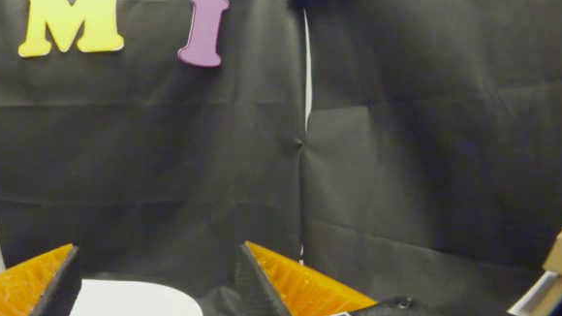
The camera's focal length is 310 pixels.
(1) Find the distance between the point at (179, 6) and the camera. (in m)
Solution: The depth is 0.904 m.
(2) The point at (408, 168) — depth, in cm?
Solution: I'd estimate 67.0 cm.
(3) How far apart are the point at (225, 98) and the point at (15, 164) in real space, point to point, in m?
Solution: Roughly 0.799 m in a straight line.
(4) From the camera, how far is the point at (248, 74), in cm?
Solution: Maybe 101.4 cm.
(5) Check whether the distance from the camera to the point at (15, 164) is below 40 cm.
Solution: no
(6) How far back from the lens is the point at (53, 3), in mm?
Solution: Approximately 730 mm.
